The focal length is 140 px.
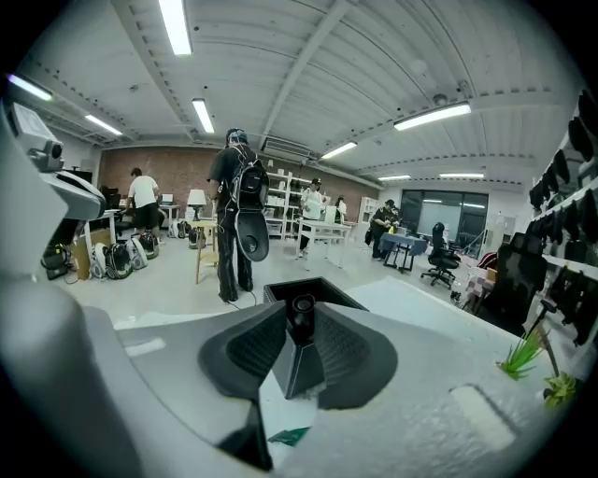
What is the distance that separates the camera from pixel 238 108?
212.0cm

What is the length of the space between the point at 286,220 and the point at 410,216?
4.389 m

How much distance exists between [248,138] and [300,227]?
10.124ft

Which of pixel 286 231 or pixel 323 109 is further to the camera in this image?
pixel 286 231

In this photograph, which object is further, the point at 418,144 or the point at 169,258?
the point at 418,144

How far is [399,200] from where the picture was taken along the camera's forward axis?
4530 mm

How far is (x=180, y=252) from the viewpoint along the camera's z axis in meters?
2.114

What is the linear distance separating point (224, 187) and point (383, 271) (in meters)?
2.930

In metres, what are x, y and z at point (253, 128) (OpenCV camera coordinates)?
(-1.123, -2.606, 2.899)

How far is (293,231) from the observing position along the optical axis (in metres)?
4.158

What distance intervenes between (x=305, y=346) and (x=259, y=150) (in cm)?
478.4

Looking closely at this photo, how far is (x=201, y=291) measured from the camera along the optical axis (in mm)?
1295

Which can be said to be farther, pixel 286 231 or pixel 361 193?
pixel 361 193

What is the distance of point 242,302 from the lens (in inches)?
50.63

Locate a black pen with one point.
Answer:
(301,309)

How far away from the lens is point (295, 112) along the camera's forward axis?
87.86 inches

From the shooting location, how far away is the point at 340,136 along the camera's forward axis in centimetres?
288.5

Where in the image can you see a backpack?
(239,215)

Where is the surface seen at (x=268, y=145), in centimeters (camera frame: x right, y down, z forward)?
(-80.2, -232.4, 327.6)
